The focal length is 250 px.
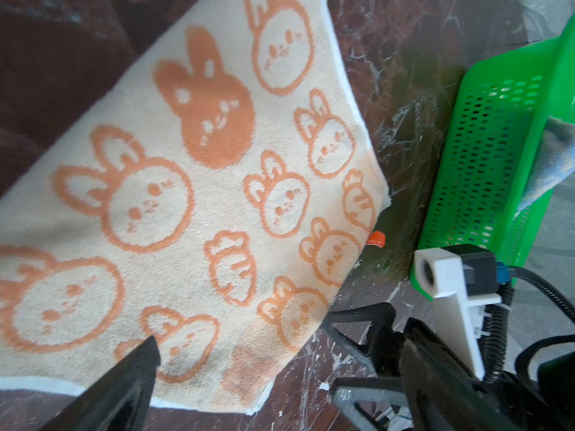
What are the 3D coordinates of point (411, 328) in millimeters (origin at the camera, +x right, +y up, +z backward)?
(124, -107, -258)

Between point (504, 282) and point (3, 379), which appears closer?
point (3, 379)

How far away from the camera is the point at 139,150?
12.4 cm

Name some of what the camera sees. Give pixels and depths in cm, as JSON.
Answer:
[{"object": "green basket", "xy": [494, 146], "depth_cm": 29.8}]

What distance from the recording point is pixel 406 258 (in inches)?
15.19

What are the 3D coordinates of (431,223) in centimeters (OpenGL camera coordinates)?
(20.3, -1.0, -36.5)

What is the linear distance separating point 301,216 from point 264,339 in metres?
0.10

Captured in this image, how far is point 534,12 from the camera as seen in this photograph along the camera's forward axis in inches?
18.13

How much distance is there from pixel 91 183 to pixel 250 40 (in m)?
0.11

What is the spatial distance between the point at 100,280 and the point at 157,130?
0.08m

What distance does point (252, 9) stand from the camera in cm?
14.2

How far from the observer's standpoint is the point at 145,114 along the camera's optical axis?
122mm

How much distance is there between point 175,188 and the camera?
5.58 inches

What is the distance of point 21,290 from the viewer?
111 mm

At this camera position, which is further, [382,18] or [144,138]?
[382,18]

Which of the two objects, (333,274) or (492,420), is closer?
(492,420)

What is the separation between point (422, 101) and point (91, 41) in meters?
0.31

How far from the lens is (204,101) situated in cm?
13.6
